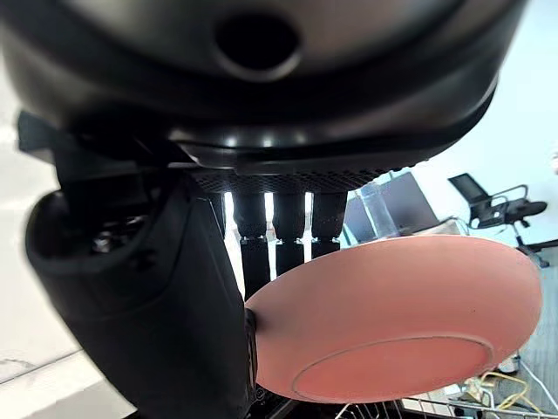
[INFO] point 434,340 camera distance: 12.6 centimetres
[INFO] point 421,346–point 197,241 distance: 12.9 centimetres
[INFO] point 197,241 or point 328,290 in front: point 197,241
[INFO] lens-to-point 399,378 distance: 15.6 centimetres
